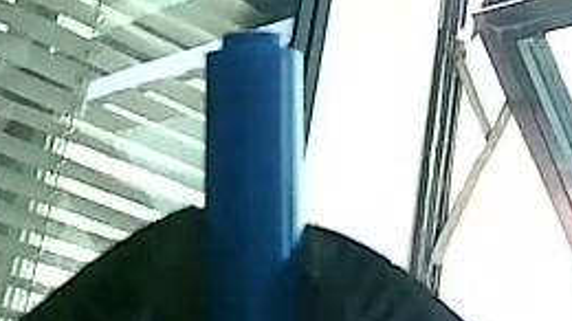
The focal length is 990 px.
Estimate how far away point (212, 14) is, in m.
0.81
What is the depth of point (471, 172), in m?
0.93
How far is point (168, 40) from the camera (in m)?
0.78
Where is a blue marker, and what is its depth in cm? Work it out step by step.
Position in the image: (251, 73)
Edges: (206, 305), (299, 305)
Size in pixels = 299 - 206 = 93 px
True size ≈ 1.1 cm
Depth = focal length · true size / size in pixels = 990 · 1.1 / 93 = 11.7 cm
